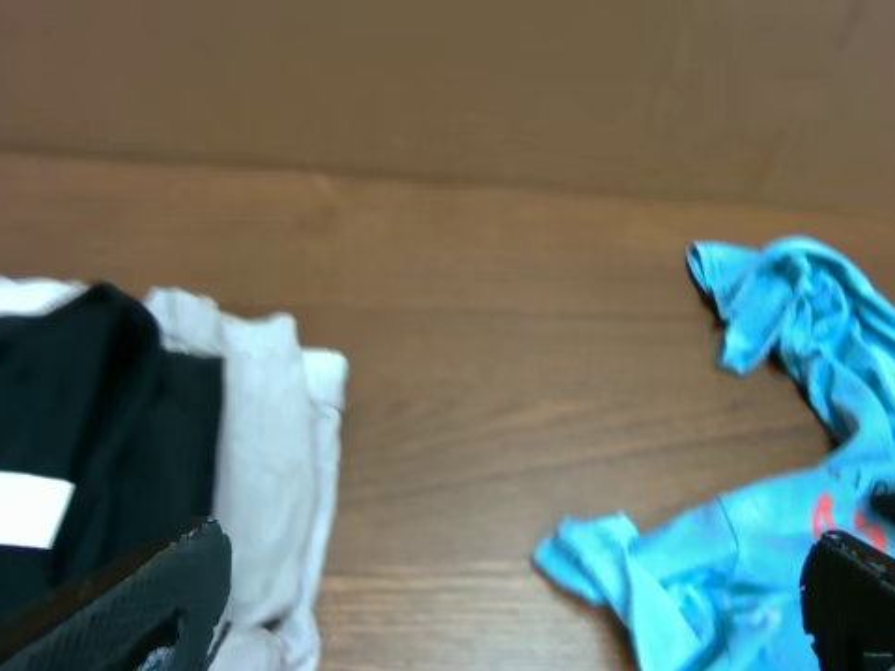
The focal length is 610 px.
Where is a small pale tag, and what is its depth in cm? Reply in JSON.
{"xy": [10, 505], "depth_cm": 23.3}
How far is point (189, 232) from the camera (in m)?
0.513
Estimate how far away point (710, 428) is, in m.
0.469
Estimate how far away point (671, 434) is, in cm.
46.0
